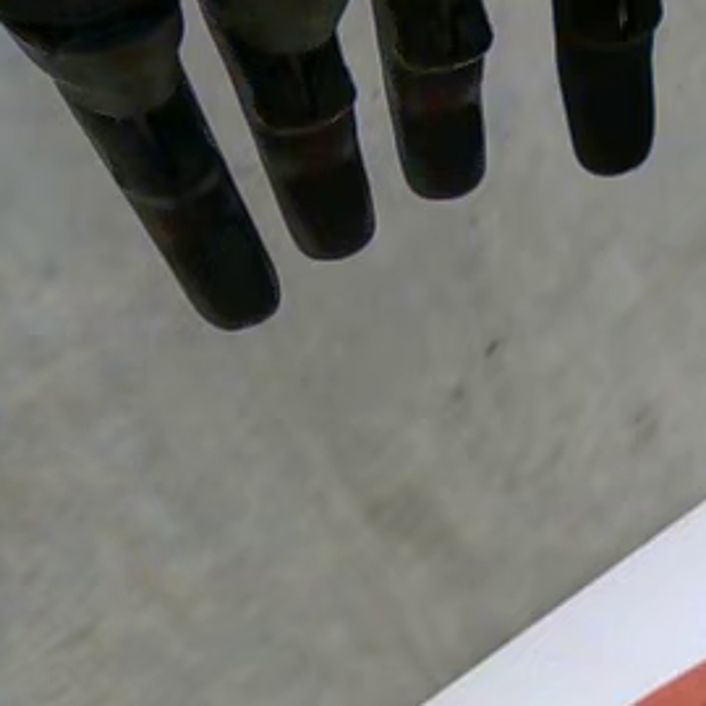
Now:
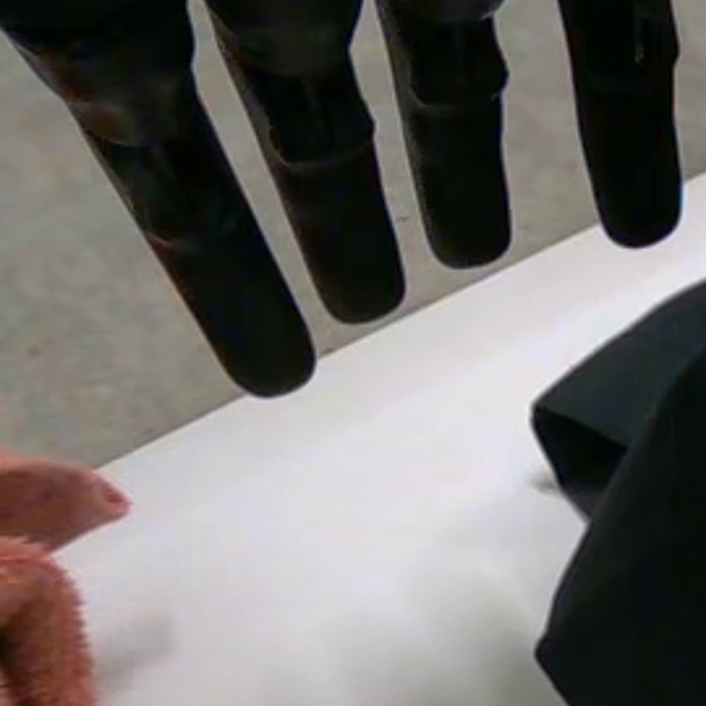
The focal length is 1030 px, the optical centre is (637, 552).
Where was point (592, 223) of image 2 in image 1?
out of view
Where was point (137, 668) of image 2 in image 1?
out of view
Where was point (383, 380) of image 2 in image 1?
out of view
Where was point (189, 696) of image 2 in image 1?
out of view
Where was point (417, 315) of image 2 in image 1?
out of view
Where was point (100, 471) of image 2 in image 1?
out of view
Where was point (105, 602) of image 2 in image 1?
out of view
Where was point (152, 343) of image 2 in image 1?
out of view
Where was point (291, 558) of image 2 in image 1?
out of view
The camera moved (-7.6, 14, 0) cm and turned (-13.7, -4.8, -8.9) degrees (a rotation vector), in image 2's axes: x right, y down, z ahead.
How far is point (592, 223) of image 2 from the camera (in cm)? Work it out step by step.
Match in image 1: out of view, so can't triangulate
Estimated depth ≈ 63.9 cm
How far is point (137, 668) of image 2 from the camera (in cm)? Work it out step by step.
Match in image 1: out of view, so can't triangulate
Estimated depth ≈ 30.0 cm
